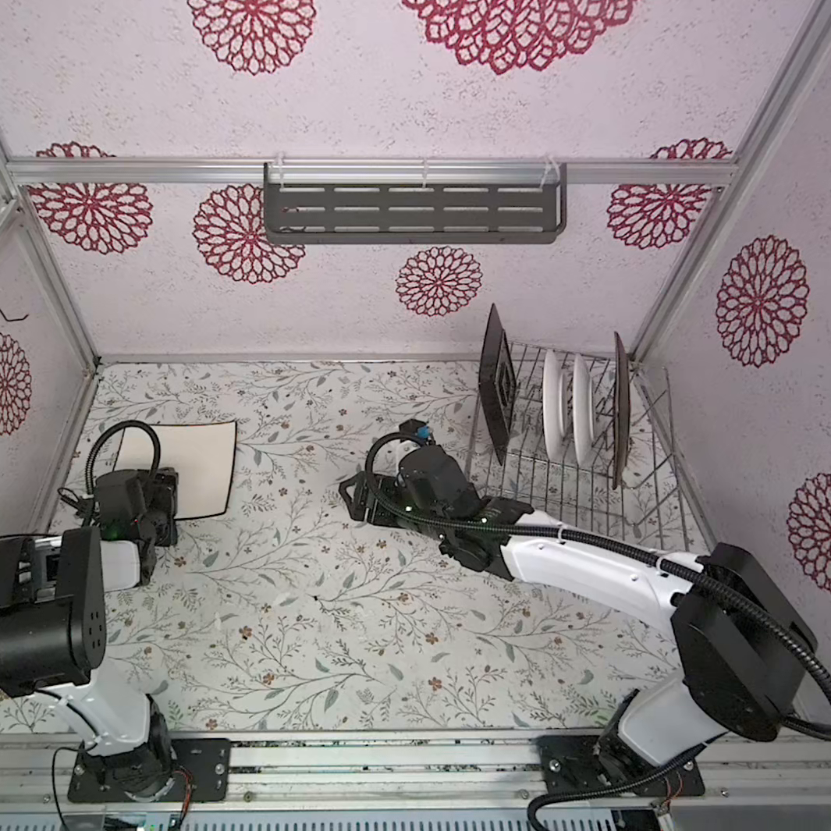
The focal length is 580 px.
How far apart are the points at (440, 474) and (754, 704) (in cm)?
32.6
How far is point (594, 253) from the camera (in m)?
1.10
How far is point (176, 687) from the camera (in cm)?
82.6
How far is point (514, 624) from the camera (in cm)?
88.5
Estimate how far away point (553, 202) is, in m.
0.94
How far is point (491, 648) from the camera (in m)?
0.86
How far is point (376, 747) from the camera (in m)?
0.79
